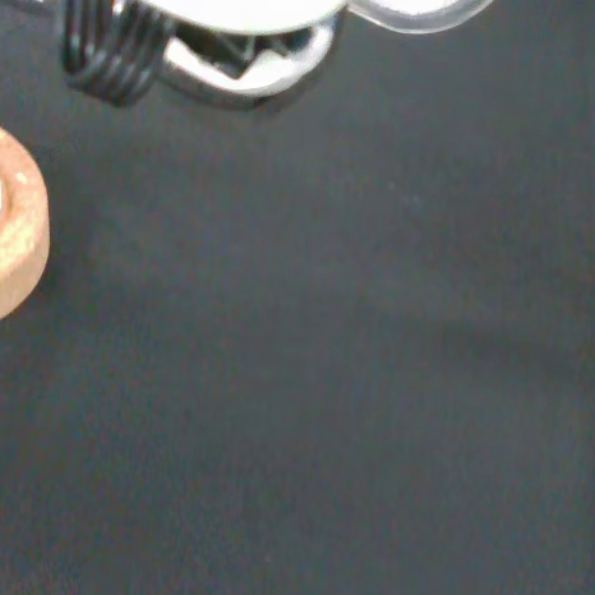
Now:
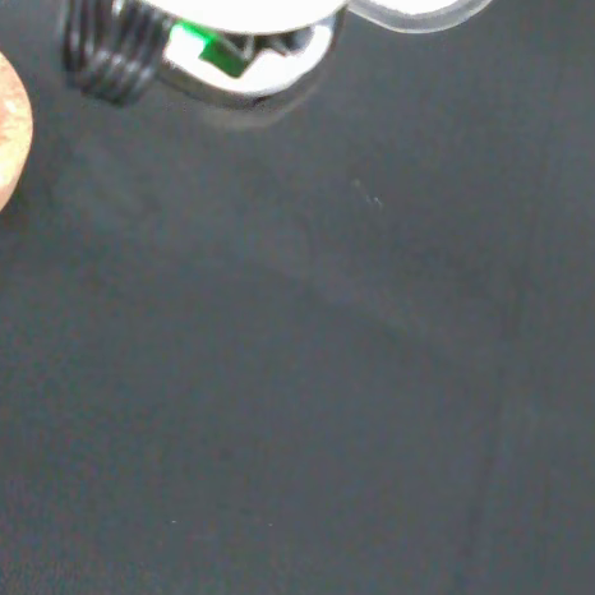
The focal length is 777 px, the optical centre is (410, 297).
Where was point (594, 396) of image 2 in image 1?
out of view
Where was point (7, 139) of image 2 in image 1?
[22, 210]
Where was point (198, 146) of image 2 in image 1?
[221, 181]
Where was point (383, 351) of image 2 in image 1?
[455, 345]
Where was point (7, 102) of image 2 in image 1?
[17, 175]
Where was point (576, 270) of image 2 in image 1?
out of view
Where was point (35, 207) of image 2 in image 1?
[72, 273]
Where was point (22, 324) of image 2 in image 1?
[79, 389]
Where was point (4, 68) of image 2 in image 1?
[8, 144]
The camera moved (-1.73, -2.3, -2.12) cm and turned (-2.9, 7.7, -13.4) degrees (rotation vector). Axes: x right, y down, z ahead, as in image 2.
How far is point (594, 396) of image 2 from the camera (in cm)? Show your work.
Same point in image 1: out of view, so can't triangulate
Depth ~ 44.2 cm
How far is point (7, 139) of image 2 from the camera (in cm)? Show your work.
Same point in image 1: (22, 210)
Lens distortion: small
With the camera's turn undone = (22, 210) rotated by (2.9, -7.7, 13.4) degrees = (-83, 53)
Disparity in x = -83 - 7 = -90 px
Pixels from centre = -83 - 410 = -493 px
Depth = (focal length * move right - pixels from centre * move ahead) / disparity = (777 * (-1.73) - (-493) * (-2.12)) / (-90) = (-1344.21 - 1045.16) / (-90) = -2389.37 / (-90) = 26.5 cm
